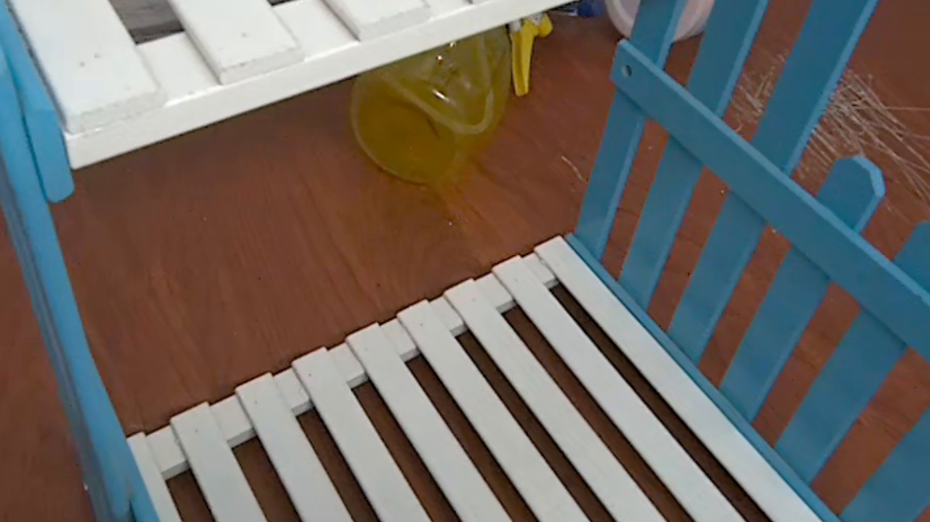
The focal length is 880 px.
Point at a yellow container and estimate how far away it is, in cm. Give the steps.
Position in the image: (428, 104)
Edges: (357, 142), (510, 90)
Apparent span = √((510 − 357)² + (142 − 90)²) = 162 px
Real span ≈ 10.1 cm
Distance = focal length × real span ÷ apparent span = 880 × 10.1 ÷ 162 = 54.9 cm
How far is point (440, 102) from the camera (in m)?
0.524
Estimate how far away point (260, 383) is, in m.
0.436
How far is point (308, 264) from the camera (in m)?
0.515
